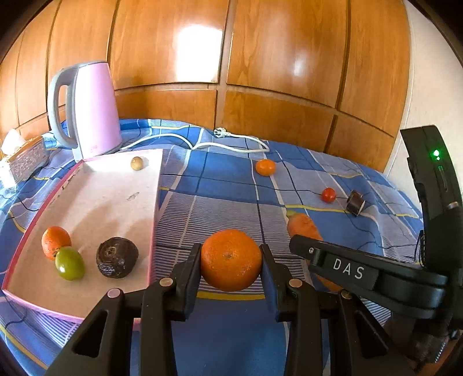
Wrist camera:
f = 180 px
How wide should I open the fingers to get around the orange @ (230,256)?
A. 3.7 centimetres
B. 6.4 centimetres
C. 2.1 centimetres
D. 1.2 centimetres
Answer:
A.
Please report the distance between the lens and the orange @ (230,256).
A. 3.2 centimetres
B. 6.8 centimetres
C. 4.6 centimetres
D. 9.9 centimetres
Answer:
D.
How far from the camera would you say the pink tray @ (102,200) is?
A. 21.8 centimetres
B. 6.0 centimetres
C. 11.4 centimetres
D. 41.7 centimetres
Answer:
A.
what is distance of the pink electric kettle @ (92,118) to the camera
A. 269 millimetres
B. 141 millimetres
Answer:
A.
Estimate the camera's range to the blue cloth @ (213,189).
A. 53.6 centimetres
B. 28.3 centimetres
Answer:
B.
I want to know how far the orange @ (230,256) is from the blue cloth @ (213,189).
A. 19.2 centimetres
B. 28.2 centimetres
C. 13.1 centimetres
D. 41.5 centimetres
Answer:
A.
